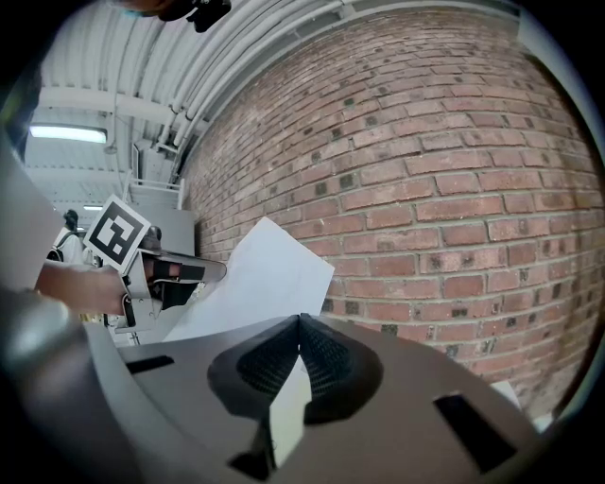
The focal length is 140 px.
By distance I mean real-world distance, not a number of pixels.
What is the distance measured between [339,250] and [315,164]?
0.282 meters

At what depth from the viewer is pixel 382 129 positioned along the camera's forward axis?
29.6 cm

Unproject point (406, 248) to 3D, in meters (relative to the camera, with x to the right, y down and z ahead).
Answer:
(0.245, 0.009, 0.286)

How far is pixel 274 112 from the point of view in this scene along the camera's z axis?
0.529 m

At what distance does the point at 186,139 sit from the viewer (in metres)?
1.124

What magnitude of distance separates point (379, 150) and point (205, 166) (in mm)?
1306

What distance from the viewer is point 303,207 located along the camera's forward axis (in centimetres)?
44.8

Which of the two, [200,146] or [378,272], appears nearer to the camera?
[378,272]

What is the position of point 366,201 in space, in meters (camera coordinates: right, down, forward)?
(0.166, -0.109, 0.337)

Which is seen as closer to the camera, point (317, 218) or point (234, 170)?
point (317, 218)

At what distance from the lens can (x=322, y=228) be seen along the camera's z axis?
0.408 m

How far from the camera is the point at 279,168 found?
0.505m

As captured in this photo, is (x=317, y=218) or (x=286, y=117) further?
(x=286, y=117)

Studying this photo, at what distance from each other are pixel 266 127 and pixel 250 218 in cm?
45.4

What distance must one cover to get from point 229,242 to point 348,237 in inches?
24.13

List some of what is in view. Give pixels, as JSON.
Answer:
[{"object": "sheet", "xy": [255, 278]}]

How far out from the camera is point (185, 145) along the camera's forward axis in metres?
1.249

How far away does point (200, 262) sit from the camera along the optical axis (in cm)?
17.2
